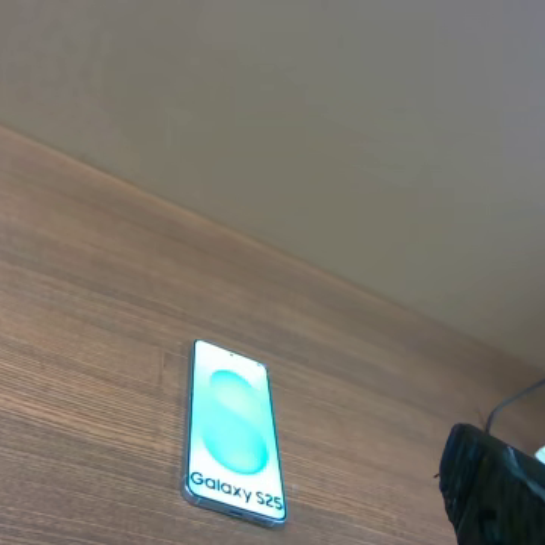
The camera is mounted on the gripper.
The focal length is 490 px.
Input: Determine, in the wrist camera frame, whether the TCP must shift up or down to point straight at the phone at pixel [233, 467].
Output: Down.
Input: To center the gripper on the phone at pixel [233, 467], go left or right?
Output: Right.
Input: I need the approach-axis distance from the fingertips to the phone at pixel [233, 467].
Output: 15.6 centimeters.
